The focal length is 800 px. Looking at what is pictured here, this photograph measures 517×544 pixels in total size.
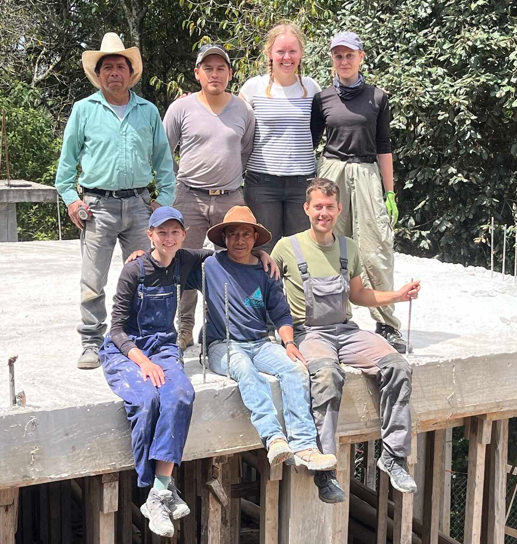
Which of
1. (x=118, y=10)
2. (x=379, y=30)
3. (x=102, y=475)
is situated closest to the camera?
(x=102, y=475)

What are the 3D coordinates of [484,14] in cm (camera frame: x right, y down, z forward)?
(272, -310, 966)

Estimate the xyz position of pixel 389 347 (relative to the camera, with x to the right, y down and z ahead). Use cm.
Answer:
(77, 44, 473)

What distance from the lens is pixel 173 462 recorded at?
397cm

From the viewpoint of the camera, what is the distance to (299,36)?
4.96 meters

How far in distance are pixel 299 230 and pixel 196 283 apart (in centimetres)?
86

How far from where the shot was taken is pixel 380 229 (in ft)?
16.6

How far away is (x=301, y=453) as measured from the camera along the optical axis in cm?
424

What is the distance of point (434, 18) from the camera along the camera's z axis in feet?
33.0

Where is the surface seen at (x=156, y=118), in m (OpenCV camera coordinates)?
(-0.60, -0.90, 4.72)

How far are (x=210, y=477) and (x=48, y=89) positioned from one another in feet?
42.8

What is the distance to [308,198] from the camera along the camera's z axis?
15.4ft

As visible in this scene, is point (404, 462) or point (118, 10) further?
point (118, 10)

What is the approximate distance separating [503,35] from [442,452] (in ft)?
18.4

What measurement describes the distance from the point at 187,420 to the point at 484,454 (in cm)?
257

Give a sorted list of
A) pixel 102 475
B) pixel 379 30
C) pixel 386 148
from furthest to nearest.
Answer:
1. pixel 379 30
2. pixel 386 148
3. pixel 102 475

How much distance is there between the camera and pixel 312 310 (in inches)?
185

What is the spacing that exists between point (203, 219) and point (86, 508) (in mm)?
2120

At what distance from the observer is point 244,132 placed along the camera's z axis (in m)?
4.98

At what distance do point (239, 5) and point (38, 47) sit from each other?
506cm

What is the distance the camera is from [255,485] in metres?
5.64

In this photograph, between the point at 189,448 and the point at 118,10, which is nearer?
the point at 189,448

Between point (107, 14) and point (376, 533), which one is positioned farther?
point (107, 14)
